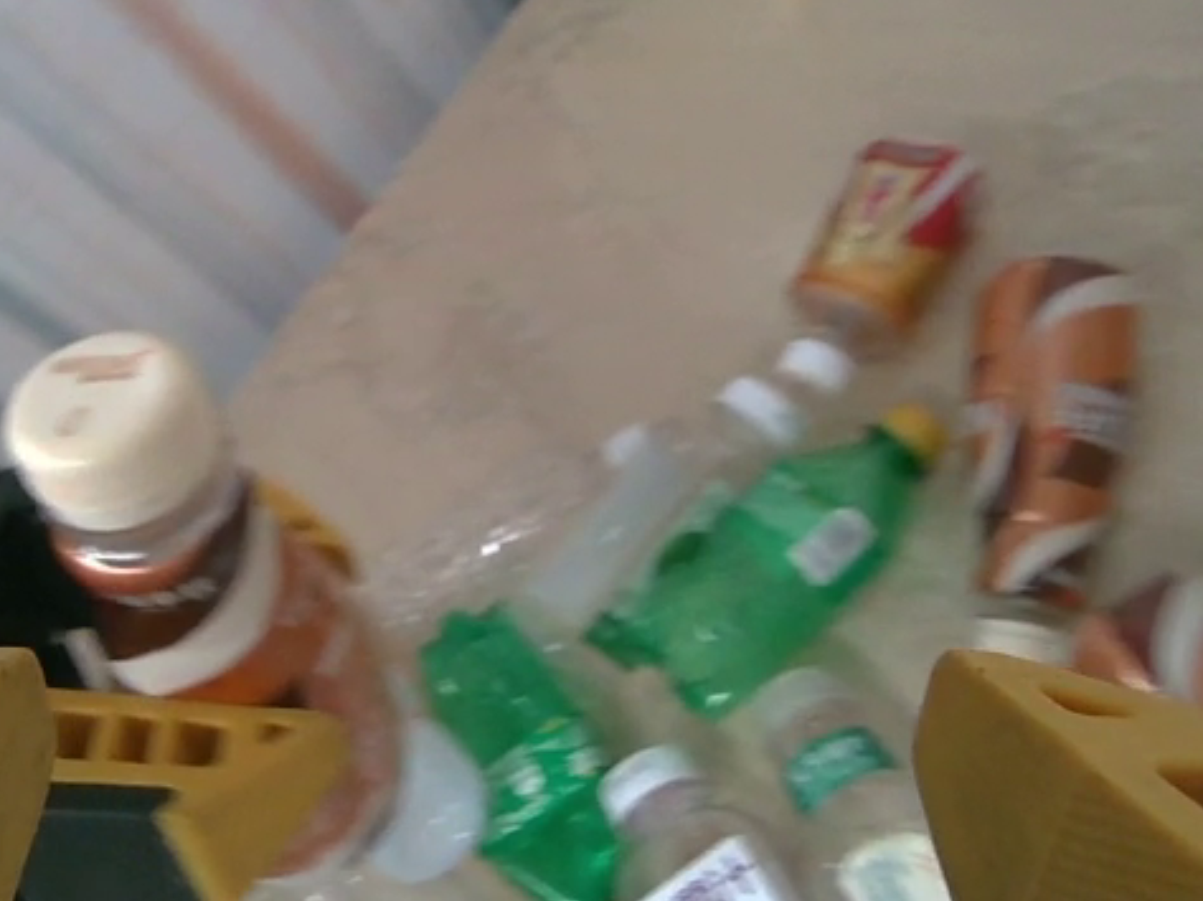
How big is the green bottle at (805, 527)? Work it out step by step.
Actual span: about 16.0 cm
Edges: (663, 670), (925, 408)
Span in the image = sqrt((925 - 663)^2 + (670 - 408)^2) = 371 px
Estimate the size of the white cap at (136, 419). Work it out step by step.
Actual span: about 3.2 cm
Edges: (22, 476), (203, 386)
Span in the image = sqrt((203 - 22)^2 + (476 - 386)^2) = 202 px
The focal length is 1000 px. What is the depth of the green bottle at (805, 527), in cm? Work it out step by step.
Depth = focal length * actual span / span in the image = 1000 * 16.0 / 371 = 43.1 cm
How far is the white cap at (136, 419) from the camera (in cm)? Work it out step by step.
Depth = focal length * actual span / span in the image = 1000 * 3.2 / 202 = 15.8 cm
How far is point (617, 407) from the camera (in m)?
0.56
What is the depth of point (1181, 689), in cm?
30.4
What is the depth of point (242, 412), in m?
0.75
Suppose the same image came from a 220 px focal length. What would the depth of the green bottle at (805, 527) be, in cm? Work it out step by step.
Depth = focal length * actual span / span in the image = 220 * 16.0 / 371 = 9.5 cm
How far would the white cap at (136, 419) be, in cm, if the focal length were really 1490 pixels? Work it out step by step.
Depth = focal length * actual span / span in the image = 1490 * 3.2 / 202 = 23.6 cm
